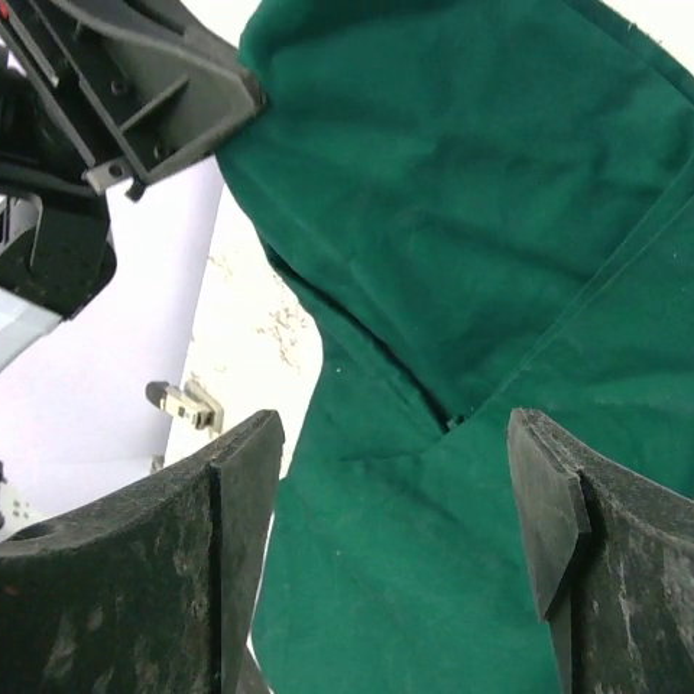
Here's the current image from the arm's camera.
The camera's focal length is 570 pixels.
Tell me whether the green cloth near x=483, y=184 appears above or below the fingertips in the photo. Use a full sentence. The green cloth near x=483, y=184 appears above the fingertips in the photo.
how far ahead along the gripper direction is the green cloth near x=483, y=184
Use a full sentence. Along the gripper's pointing direction, the green cloth lies ahead of the fingertips by 12.7 cm.
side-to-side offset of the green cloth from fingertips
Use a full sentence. To line the gripper up with the green cloth, it needs to move 3.6 cm right.
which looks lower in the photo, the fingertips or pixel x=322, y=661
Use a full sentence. In the photo, pixel x=322, y=661 appears lower than the fingertips.
